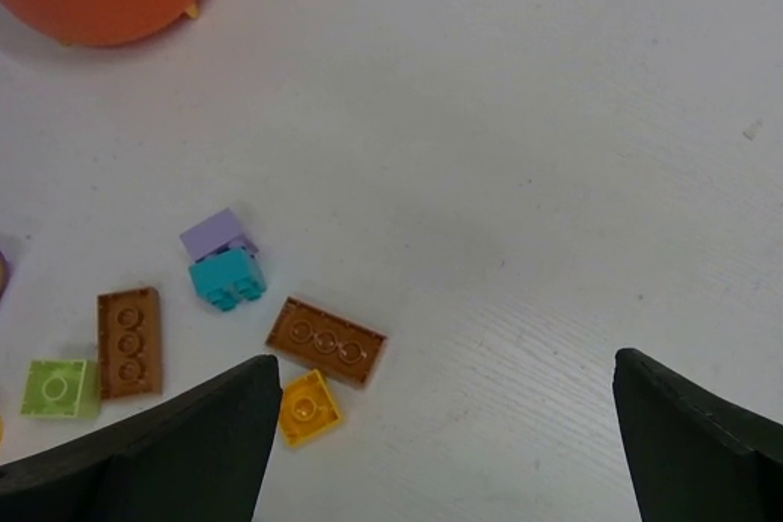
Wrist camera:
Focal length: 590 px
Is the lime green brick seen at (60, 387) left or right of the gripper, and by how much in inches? Close to 9 inches left.
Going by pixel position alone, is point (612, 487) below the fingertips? Yes.
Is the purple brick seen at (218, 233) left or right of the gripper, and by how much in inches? Close to 5 inches left.
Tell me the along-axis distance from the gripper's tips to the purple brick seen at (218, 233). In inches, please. Around 6 inches to go.
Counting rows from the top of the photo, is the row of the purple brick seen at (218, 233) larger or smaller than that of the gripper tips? The row number is smaller for the purple brick seen at (218, 233).
